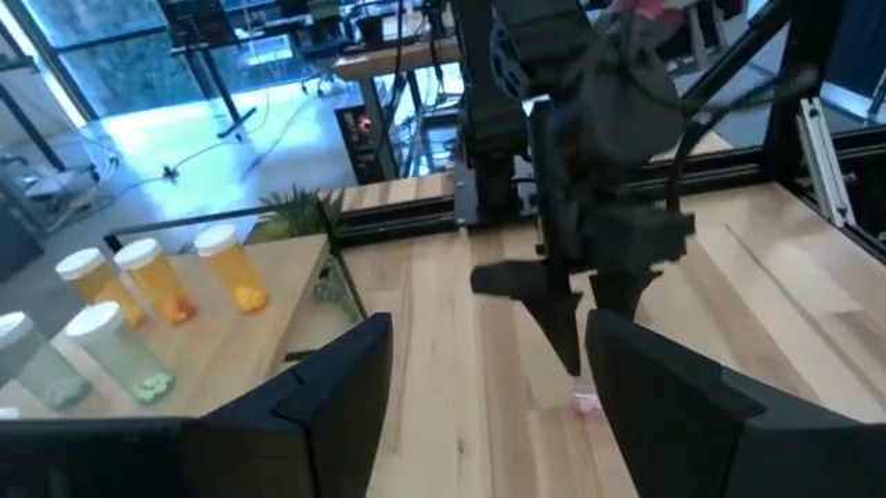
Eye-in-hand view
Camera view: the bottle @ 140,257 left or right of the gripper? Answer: Left
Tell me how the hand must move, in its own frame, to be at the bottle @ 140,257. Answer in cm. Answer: Left: 20.8 cm, down: 4.5 cm and forward: 17.0 cm
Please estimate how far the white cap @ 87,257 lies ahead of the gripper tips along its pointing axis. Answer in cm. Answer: Approximately 18.0 cm
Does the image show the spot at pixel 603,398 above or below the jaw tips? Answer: Below
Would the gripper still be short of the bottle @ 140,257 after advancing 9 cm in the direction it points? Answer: Yep
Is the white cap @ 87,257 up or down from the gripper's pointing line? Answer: Down
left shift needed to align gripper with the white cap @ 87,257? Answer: Yep
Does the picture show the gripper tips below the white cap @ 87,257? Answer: Yep
